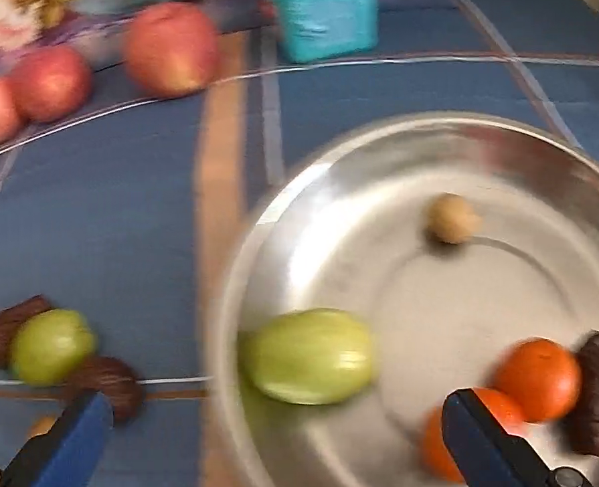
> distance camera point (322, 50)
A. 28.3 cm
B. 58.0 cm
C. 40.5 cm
A. 28.3 cm
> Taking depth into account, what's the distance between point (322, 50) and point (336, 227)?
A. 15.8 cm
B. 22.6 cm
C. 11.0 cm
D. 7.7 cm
A. 15.8 cm
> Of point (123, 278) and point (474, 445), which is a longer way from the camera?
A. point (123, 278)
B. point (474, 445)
A. point (123, 278)
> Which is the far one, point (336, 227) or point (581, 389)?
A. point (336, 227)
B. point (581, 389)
A. point (336, 227)
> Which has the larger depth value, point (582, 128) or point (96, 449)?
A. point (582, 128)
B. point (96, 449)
A. point (582, 128)
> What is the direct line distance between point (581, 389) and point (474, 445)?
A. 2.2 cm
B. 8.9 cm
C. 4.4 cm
B. 8.9 cm
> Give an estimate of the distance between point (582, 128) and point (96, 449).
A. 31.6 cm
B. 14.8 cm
A. 31.6 cm
